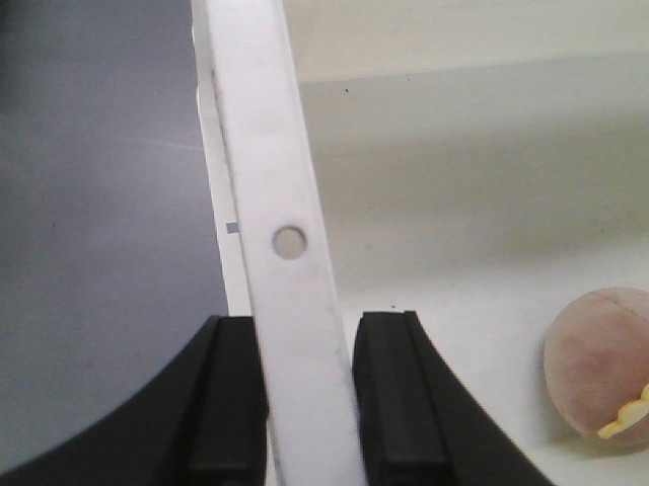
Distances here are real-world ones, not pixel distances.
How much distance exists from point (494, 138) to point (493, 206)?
0.05 metres

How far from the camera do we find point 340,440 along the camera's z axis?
84mm

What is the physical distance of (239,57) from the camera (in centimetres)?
9.8

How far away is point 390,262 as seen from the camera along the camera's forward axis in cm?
31.9

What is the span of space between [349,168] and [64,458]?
0.945 feet

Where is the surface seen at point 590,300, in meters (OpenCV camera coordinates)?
(0.158, 0.045, 0.286)

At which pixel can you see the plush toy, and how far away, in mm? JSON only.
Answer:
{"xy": [598, 353], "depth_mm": 267}

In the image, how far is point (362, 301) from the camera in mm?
308

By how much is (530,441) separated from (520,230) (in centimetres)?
13.3

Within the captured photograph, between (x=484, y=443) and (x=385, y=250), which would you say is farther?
(x=385, y=250)

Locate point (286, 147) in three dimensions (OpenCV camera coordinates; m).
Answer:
(-0.005, -0.014, 0.095)

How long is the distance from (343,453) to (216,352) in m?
0.03

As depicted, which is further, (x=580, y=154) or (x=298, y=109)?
(x=580, y=154)

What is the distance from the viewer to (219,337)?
0.10m

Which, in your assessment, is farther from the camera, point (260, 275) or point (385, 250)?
point (385, 250)

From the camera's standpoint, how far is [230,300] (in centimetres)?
30.4

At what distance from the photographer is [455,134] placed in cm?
35.9

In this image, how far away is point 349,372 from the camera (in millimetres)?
88
